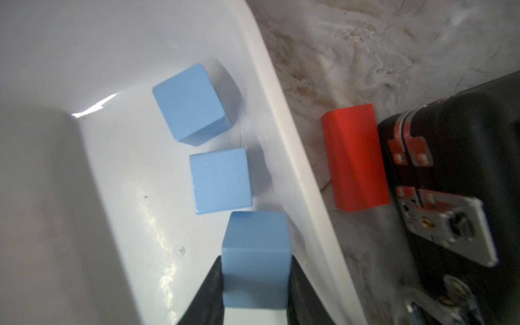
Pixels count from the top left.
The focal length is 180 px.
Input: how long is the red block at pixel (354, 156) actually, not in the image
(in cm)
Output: Best guess, 6.0 cm.
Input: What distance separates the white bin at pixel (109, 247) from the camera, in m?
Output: I'd estimate 0.120 m.
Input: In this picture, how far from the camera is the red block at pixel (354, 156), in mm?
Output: Looks like 114 mm.
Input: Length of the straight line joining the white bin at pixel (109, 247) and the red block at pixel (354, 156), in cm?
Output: It's about 16.8 cm.
